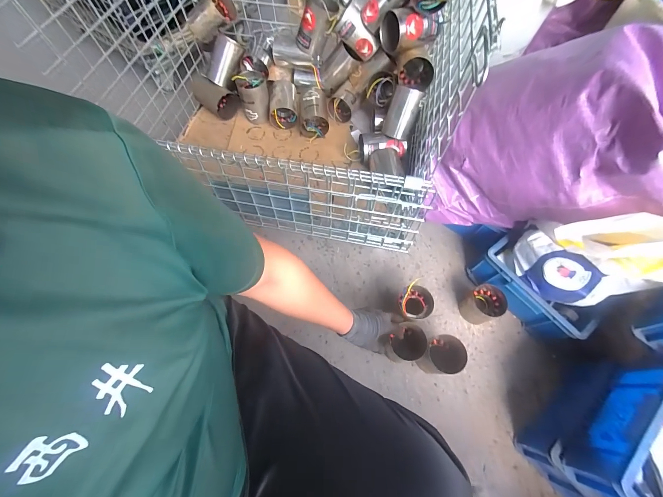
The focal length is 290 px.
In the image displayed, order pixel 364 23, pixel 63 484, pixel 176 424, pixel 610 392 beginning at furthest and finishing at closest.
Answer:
1. pixel 364 23
2. pixel 610 392
3. pixel 176 424
4. pixel 63 484

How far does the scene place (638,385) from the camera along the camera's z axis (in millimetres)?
588

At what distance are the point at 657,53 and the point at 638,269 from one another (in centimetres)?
37.6

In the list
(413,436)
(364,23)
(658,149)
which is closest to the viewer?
(413,436)

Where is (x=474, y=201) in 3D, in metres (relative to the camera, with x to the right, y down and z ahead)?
(0.369, -0.122, 0.738)

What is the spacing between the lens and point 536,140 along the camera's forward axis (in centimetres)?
54.4

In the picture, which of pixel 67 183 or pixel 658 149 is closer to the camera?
pixel 67 183

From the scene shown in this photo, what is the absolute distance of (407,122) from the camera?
817mm

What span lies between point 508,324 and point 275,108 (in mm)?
974

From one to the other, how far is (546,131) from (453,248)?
472 millimetres

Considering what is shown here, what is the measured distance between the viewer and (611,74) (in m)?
0.44

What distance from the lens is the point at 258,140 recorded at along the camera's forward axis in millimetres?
973

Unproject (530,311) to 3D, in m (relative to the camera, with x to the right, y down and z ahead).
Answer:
(0.539, 0.170, 0.775)

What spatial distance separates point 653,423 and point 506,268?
0.38 metres

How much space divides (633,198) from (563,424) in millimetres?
506

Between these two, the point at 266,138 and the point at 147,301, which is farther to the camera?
the point at 266,138

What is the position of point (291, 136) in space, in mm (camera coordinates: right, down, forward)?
(-133, -374, 960)

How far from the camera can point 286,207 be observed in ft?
2.42

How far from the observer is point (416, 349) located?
68.5 cm

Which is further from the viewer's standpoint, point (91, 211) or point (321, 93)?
point (321, 93)

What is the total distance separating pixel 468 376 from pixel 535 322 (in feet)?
0.77

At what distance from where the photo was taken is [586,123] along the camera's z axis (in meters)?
0.48

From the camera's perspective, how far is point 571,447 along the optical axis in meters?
0.59
